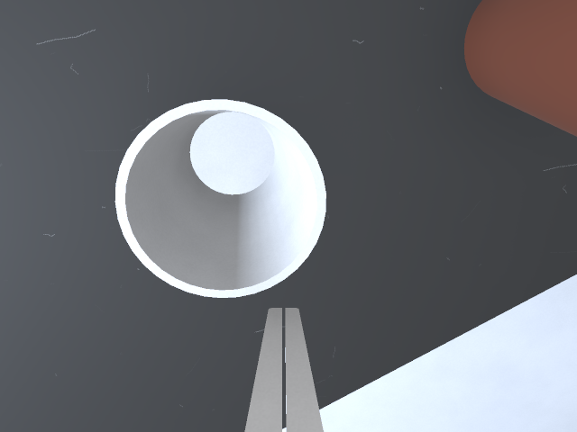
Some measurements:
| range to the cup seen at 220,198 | 21.5 centimeters. |
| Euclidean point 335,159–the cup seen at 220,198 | 6.0 centimeters. |
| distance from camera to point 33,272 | 23.1 centimeters. |
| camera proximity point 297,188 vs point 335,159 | Point 297,188. |
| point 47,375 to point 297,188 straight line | 19.1 centimeters. |
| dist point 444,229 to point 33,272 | 21.5 centimeters. |
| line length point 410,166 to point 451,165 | 2.1 centimeters. |
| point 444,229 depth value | 24.1 centimeters. |
